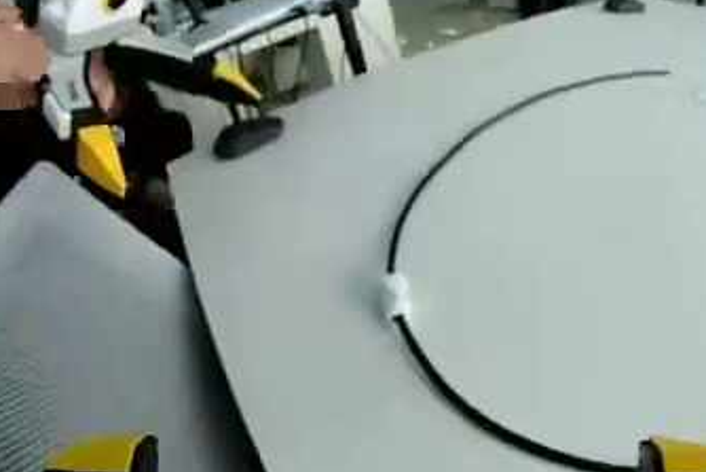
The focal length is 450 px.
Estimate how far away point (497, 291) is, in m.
0.288
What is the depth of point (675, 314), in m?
0.233
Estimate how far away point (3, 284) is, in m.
0.205
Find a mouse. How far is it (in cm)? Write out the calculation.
Pixel: (250, 134)
Opposite edges: (213, 152), (280, 119)
Span in pixels = sqrt((280 - 213)**2 + (152 - 119)**2) = 75 px
True span ~ 9.8 cm
Distance = focal length * true span / span in pixels = 450 * 9.8 / 75 = 58.8 cm
